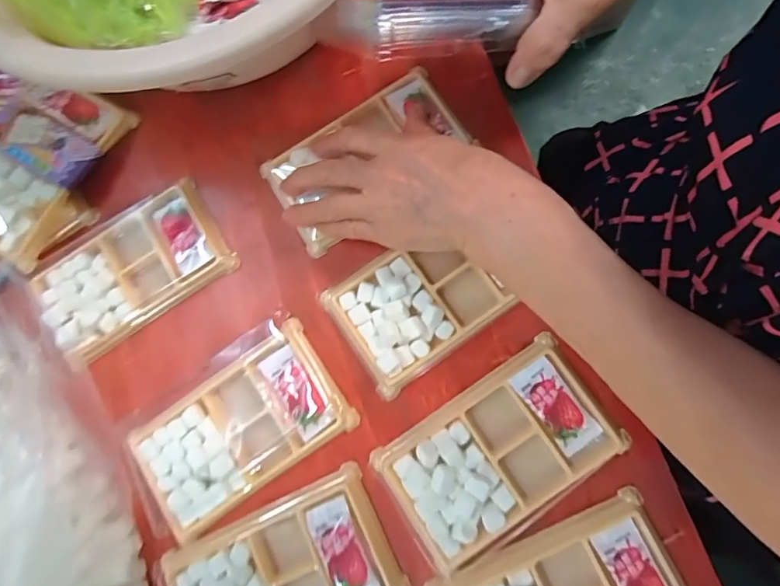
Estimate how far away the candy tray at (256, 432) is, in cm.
30.3
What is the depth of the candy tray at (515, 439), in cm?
28.7
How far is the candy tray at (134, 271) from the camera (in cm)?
33.0
